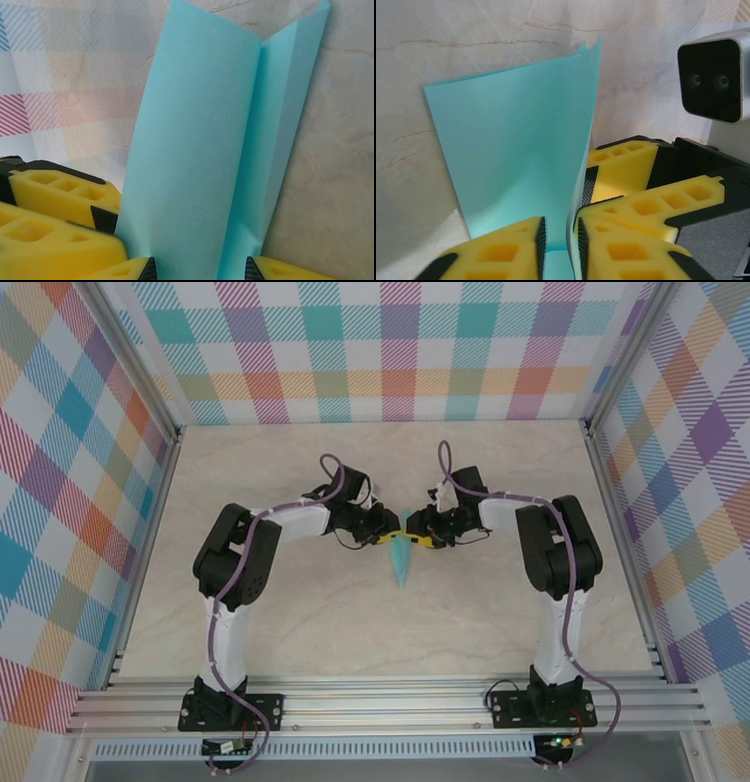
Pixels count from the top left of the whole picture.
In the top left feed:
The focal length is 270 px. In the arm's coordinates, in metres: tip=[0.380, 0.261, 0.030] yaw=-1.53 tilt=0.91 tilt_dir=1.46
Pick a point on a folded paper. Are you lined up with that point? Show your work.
Folded paper: at (206, 138)
Spot straight below the gripper: (203, 269)
Error right in the picture ≈ 0.000 m
Error up in the picture ≈ 0.045 m
Picture right, in the arm's axes = (cos(yaw), sin(yaw)) = (cos(-1.53), sin(-1.53)) = (0.041, -0.999)
Picture up, in the arm's axes = (-sin(yaw), cos(yaw)) = (0.999, 0.041)
Move = error right × picture right + error up × picture up = 0.000 × (0.041, -0.999) + 0.045 × (0.999, 0.041) = (0.045, 0.002) m
Goal = tip + move = (0.380, 0.261) + (0.045, 0.002) = (0.425, 0.263) m
Distance to move = √(0.045² + 0.002²) = 0.045 m
Lined up (within 0.02 m)? 0.045 ≥ 0.02, so no
